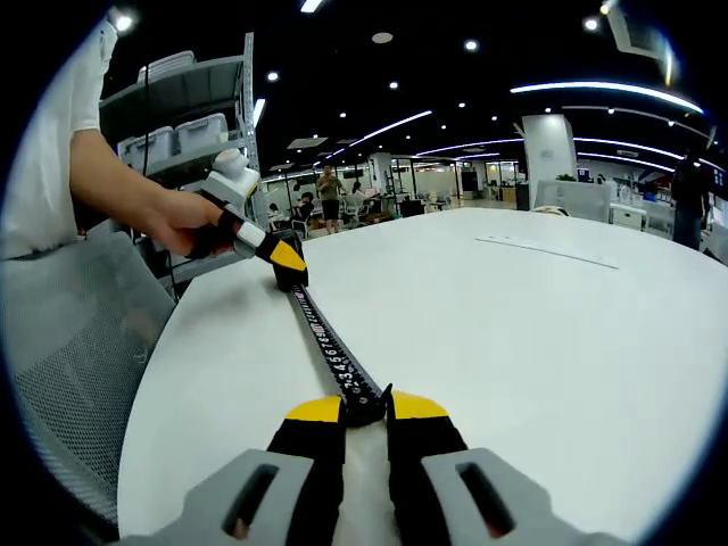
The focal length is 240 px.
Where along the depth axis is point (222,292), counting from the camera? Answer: It's 37.6 cm away.
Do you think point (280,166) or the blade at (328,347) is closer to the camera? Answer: That would be the blade at (328,347).
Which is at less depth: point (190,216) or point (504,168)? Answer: Point (190,216) is in front.
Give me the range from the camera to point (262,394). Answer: Approximately 14.4 cm.
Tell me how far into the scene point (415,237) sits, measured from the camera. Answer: I'd say 54.9 cm.
